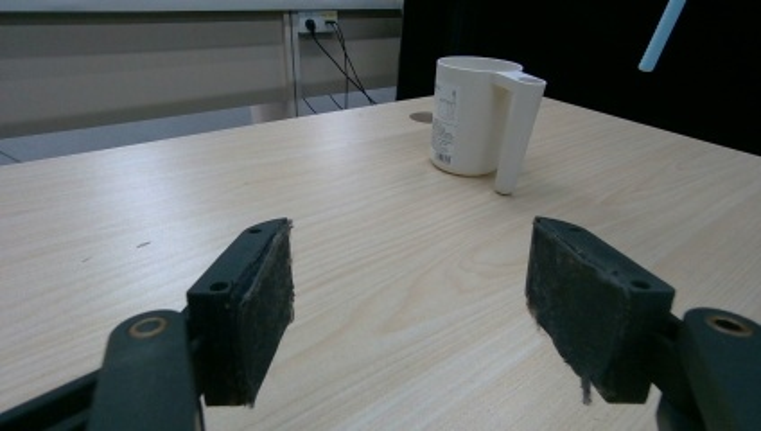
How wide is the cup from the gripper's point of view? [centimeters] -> Roughly 8.8 centimeters.
